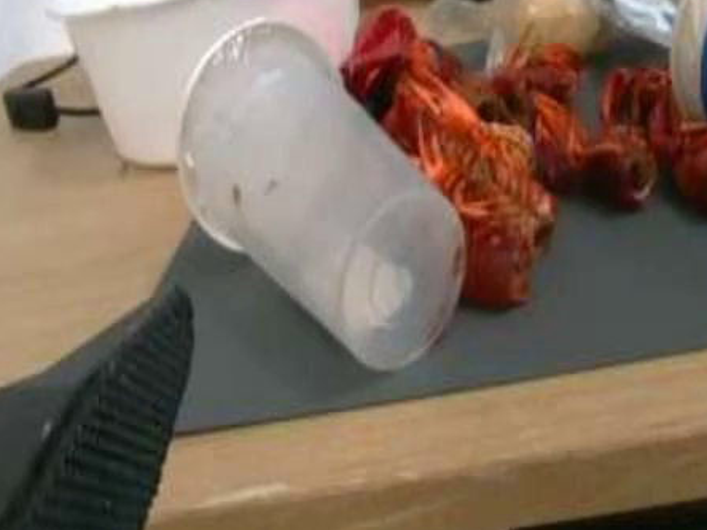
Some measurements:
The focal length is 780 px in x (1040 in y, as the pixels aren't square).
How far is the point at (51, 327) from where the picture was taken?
Roughly 38.6 centimetres.

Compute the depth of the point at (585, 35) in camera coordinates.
49.5 centimetres.

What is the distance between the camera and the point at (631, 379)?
About 25.5 centimetres from the camera.

